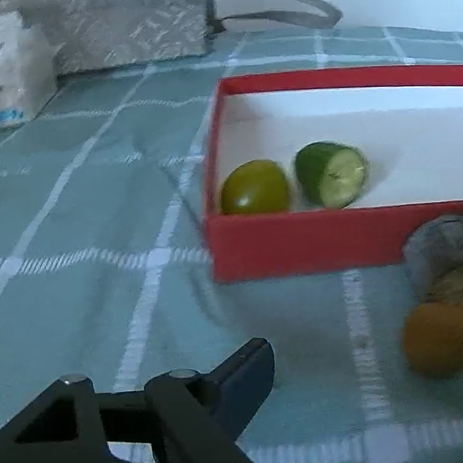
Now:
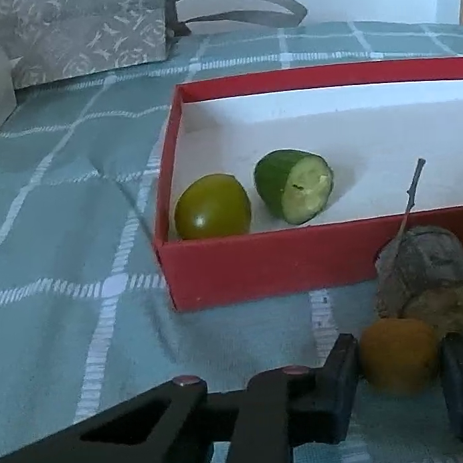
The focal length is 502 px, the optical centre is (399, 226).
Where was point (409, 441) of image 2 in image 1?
[429, 403]
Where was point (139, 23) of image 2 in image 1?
[180, 18]
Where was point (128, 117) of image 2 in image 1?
[169, 106]
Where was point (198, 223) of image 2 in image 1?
[242, 203]
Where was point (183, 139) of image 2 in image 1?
[225, 128]
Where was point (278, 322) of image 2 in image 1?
[313, 295]
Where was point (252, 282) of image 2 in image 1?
[291, 258]
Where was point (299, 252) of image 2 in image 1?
[336, 232]
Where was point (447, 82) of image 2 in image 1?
out of view
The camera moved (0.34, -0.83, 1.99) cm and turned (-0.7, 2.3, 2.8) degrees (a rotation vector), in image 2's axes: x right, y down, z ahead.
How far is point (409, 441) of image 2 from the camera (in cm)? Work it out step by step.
Same point in image 1: (429, 403)
Lens distortion: too large to triangulate
Depth by eye ≈ 14.4 cm
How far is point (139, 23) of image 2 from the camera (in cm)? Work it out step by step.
Same point in image 1: (180, 18)
Lens distortion: too large to triangulate
Depth by eye ≈ 42.5 cm
